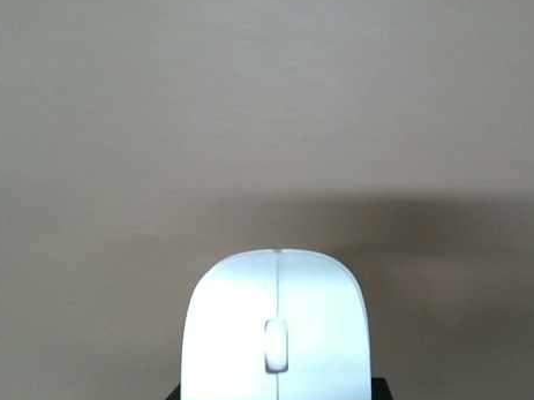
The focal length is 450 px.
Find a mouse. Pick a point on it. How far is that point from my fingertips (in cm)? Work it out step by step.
Where the fingertips would meet: pixel (282, 398), depth ≈ 16.4 cm
Mouse: pixel (277, 352), depth ≈ 13.6 cm
Forward = object depth − fingertip depth = 13.6 − 16.4 = -2.8 cm
Right of the fingertips ≈ 0.0 cm
Down from the fingertips ≈ -2.5 cm
Total distance = √(forward² + right² + down²) = √((-2.8)² + 0.0² + (-2.5)²) = 3.8 cm
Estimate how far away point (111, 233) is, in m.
0.246
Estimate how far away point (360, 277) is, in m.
0.239
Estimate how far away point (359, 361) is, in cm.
13.9
